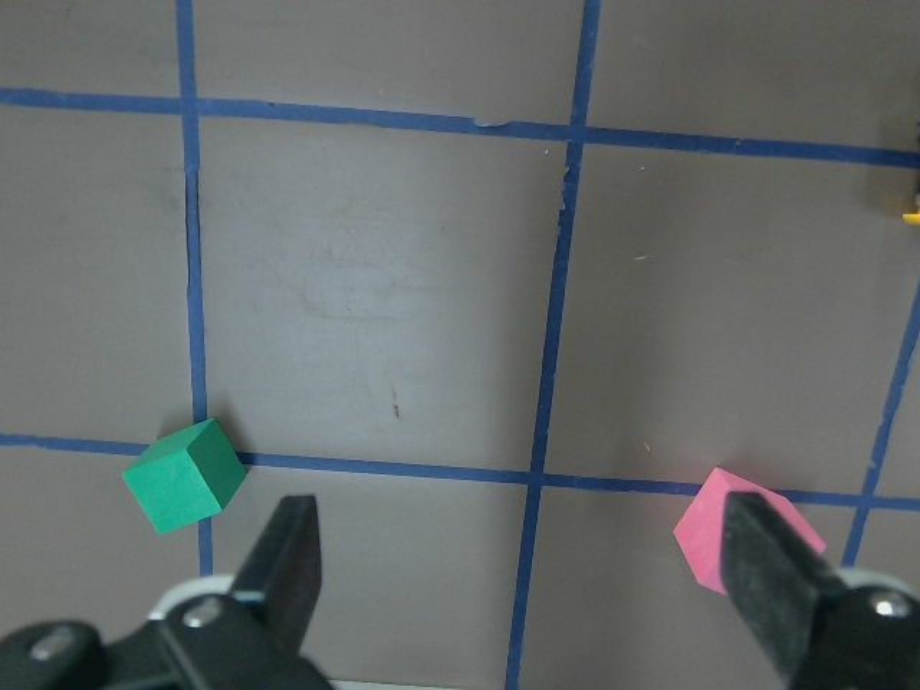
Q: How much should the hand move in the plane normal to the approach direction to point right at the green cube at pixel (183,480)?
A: left: 20.1 centimetres and down: 10.4 centimetres
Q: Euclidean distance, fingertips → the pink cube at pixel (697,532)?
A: 34.3 centimetres
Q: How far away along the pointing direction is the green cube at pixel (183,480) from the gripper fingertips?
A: 25.0 centimetres
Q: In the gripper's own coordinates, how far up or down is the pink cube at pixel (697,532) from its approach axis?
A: down: 15.0 centimetres
